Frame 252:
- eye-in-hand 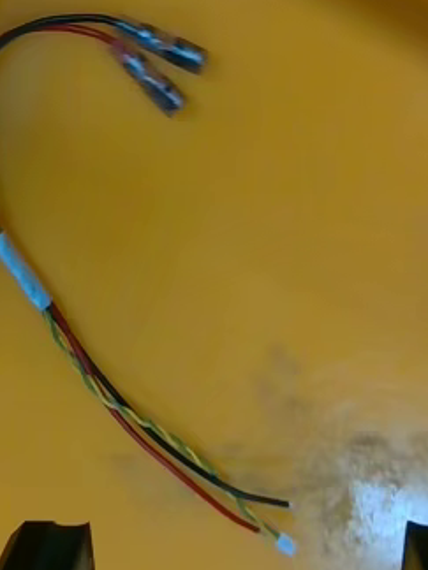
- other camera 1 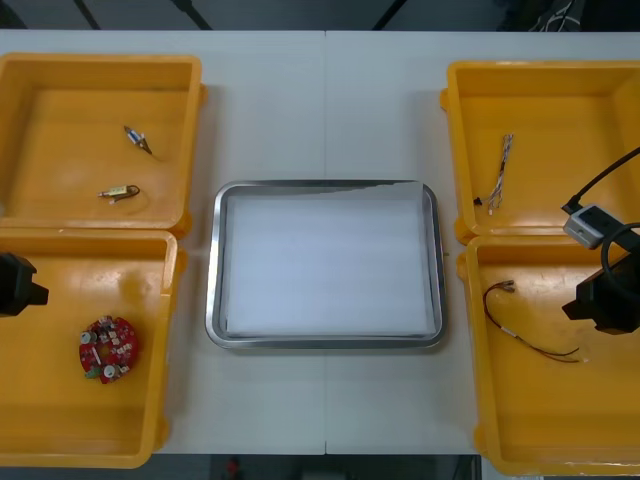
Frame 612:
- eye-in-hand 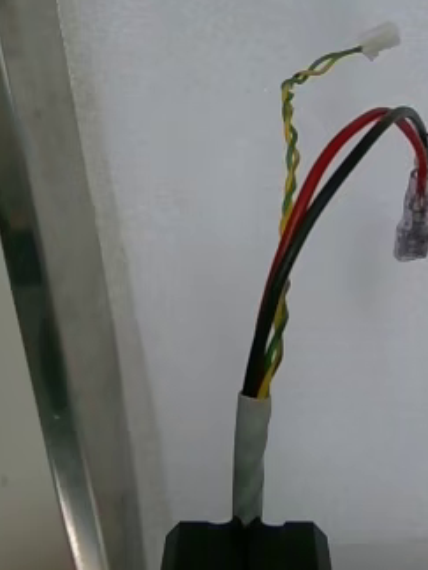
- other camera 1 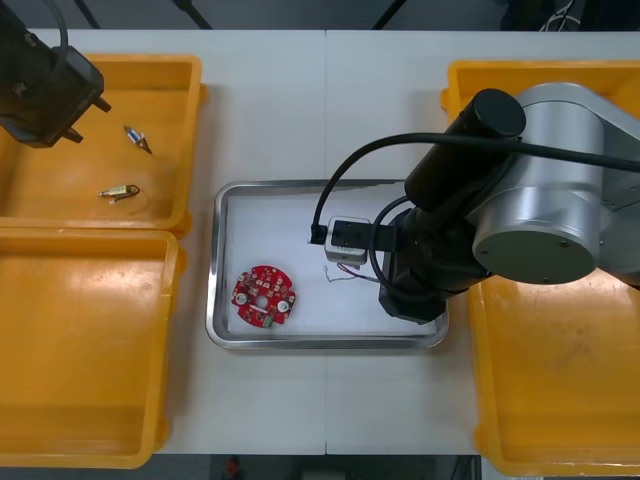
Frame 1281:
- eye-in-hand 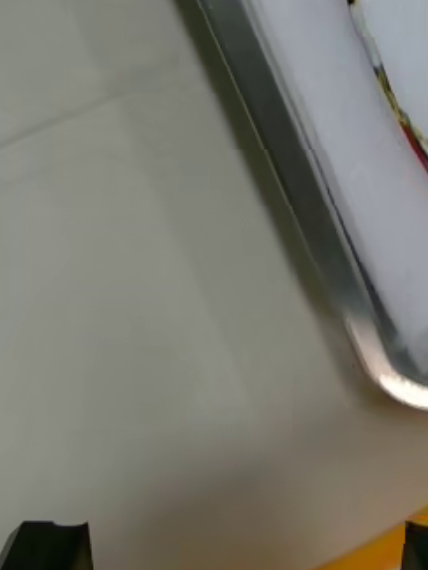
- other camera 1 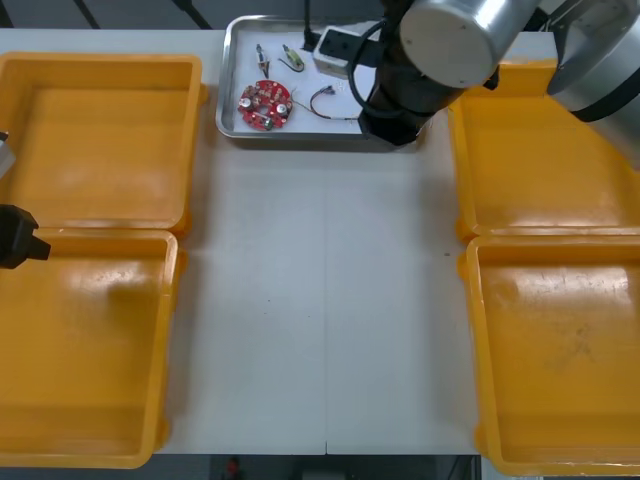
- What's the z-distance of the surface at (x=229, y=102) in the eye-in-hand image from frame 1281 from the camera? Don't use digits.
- two hundred fifty-four millimetres
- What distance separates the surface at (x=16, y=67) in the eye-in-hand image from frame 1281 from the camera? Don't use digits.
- two hundred forty-one millimetres
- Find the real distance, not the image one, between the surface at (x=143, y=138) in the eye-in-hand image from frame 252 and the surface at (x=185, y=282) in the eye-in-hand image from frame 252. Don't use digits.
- forty-one millimetres
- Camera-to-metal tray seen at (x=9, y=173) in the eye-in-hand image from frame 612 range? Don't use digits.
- one hundred ninety millimetres
